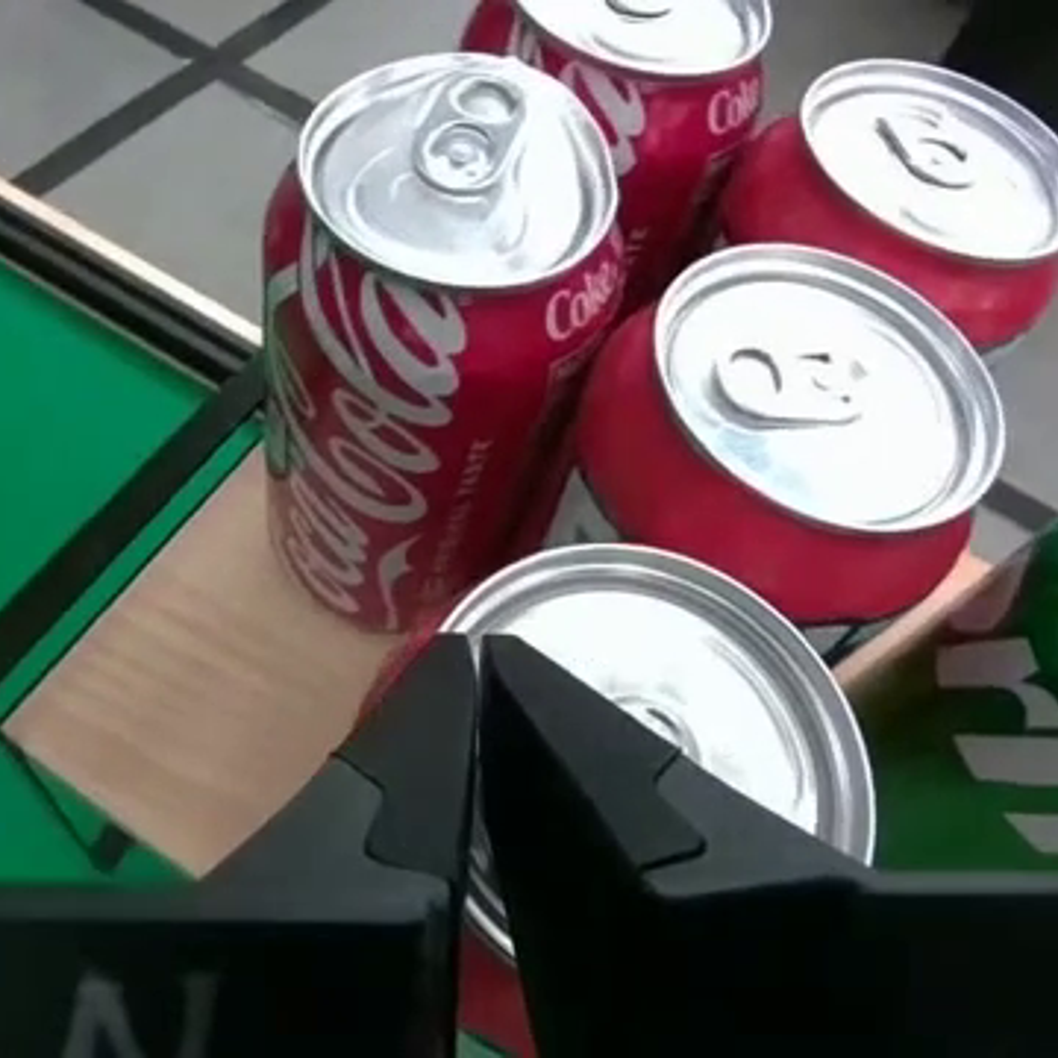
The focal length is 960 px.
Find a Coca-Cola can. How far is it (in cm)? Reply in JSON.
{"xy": [421, 324], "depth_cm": 14.7}
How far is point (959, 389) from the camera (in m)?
0.143
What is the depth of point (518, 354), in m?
0.150
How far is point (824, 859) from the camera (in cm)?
6.1
